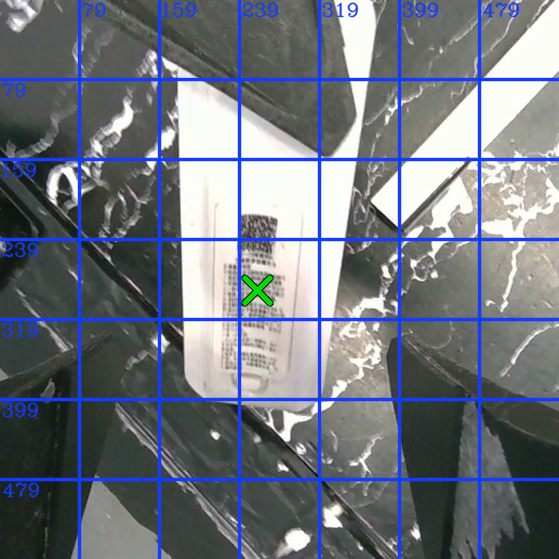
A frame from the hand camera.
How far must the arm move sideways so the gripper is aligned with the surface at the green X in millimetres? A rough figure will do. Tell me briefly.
2 mm right.
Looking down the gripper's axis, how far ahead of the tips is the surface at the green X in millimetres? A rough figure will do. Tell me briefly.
10 mm.
